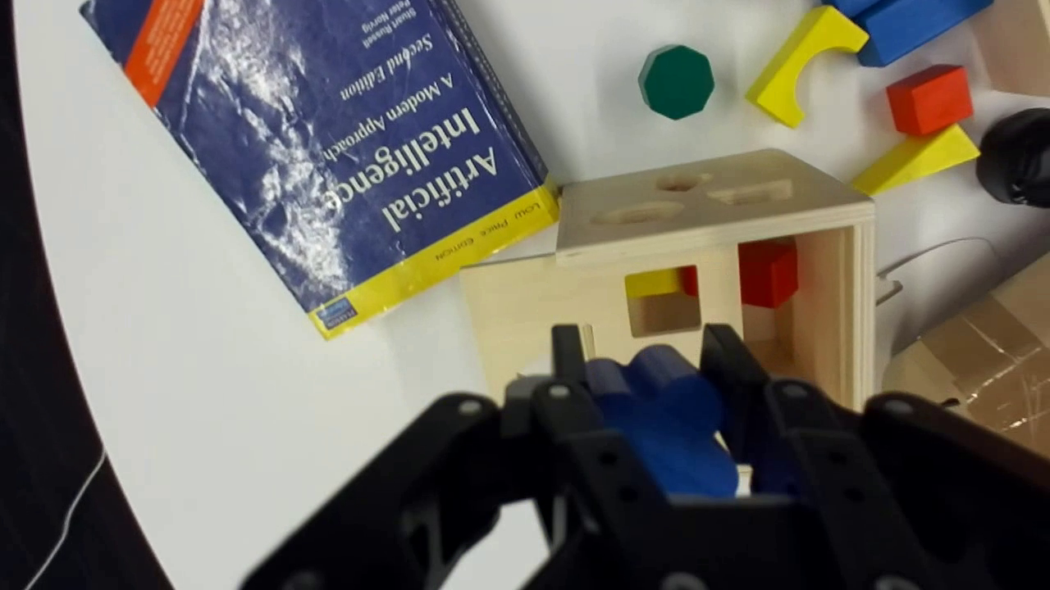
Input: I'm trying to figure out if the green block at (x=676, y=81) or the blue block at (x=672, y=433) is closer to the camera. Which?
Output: The blue block.
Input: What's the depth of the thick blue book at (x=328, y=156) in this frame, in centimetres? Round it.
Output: The camera is 37 cm from the thick blue book at (x=328, y=156).
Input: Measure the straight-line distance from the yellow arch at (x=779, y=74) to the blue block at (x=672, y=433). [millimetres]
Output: Around 274 mm, point to point.
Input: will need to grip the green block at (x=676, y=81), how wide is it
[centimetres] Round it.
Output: Somewhere near 4 cm.
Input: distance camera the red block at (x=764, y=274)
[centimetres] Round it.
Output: Maybe 35 cm.
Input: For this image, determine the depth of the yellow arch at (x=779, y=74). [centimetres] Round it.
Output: It's about 35 cm away.
